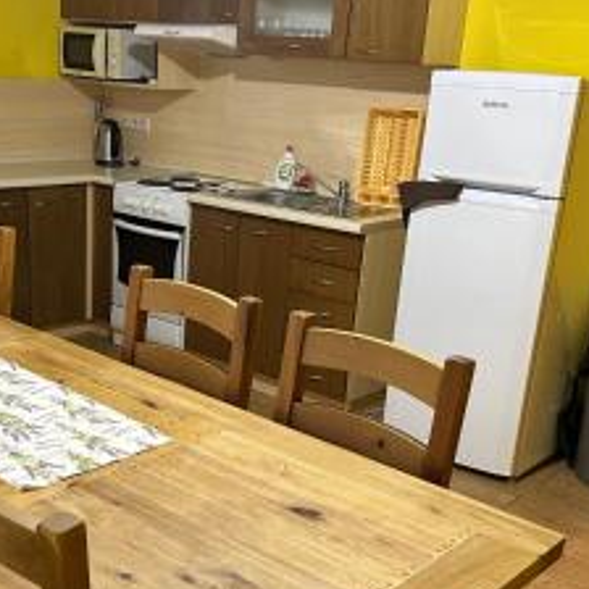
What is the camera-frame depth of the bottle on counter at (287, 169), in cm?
428.1
